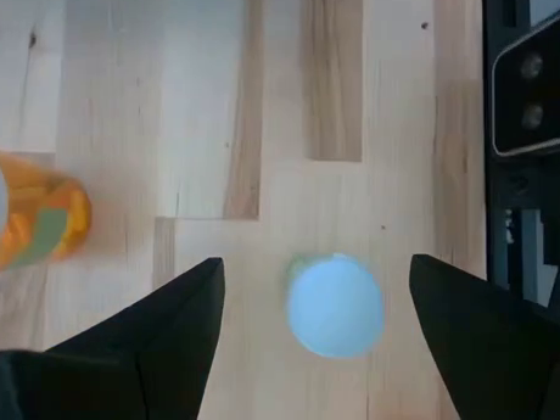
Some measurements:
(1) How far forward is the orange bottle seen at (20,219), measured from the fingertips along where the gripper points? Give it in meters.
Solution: 0.008 m.
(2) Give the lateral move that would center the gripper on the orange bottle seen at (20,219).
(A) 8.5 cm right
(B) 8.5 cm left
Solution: (B)
